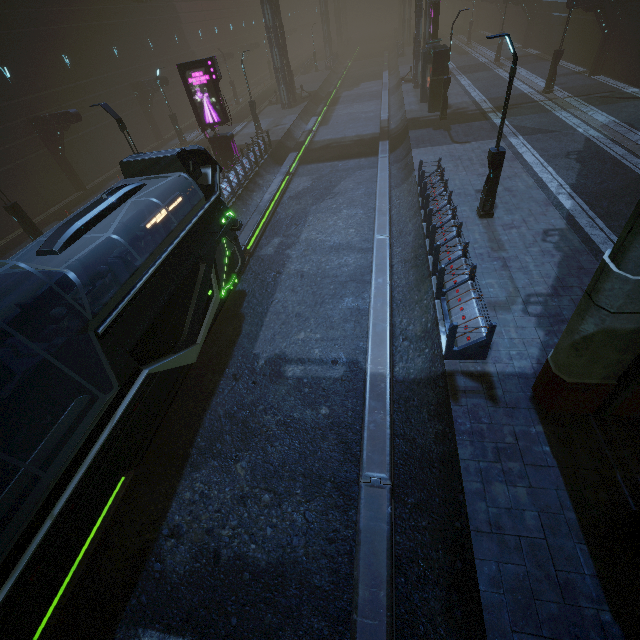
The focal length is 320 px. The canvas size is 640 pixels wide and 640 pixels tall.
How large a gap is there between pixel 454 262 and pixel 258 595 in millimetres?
9949

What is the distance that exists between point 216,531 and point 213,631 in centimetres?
167

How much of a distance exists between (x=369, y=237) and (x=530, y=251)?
6678mm

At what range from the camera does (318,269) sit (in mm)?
14039

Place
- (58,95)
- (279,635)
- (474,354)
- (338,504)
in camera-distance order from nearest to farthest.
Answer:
(279,635) → (338,504) → (474,354) → (58,95)

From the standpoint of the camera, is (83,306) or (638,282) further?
(83,306)

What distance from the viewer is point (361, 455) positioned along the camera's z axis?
23.9ft

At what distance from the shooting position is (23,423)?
22.2 ft

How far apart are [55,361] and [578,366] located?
916 cm

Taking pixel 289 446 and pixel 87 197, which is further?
pixel 87 197

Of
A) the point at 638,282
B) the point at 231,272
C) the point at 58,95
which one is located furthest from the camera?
the point at 58,95

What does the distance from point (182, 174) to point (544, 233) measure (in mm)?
12318

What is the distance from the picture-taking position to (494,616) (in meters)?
4.88

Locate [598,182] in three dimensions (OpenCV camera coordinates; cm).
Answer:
(1170, -578, 1345)

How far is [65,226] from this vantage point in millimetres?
6938

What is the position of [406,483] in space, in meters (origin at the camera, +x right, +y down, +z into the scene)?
(1.97, 3.72, 7.29)

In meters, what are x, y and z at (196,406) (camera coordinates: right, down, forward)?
(-3.81, 2.67, 9.86)

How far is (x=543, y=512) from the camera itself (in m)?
5.71

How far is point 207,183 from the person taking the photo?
34.0ft

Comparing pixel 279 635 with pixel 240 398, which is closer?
pixel 279 635

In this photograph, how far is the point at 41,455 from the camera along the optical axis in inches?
211

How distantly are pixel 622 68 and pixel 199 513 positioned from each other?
36.2 metres

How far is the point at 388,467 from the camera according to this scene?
7.01m
